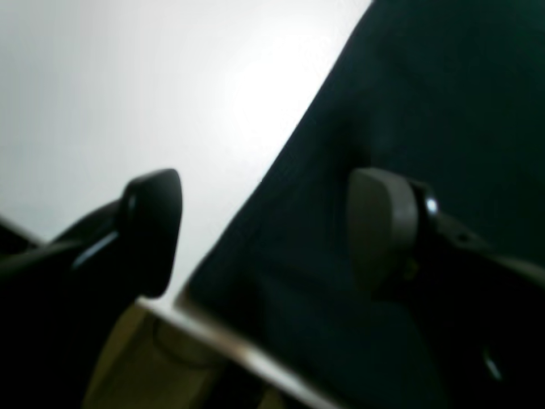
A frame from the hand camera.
Taking 160 mm as the threshold, is the spot at pixel (465, 182) beyond it from the camera?
=> Yes.
Taking 400 mm as the threshold, is the spot at pixel (485, 188) beyond it from the camera?
=> No.
Taking 100 mm as the threshold, is the spot at pixel (432, 166) beyond it from the camera?
=> Yes.
Taking 160 mm as the threshold, is the spot at pixel (378, 112) beyond it from the camera?
=> Yes.
Taking 80 mm as the threshold, is the spot at pixel (24, 170) beyond it from the camera?
=> Yes.
Taking 400 mm as the threshold, is the spot at pixel (88, 169) beyond it from the camera?
=> No.
How far is the spot at pixel (292, 44) from where the picture was taken, in mm? Number only.
=> 219
What is the distance between the spot at pixel (432, 166) and the spot at pixel (378, 112), measured point to point, in mm? Number only.
=> 56
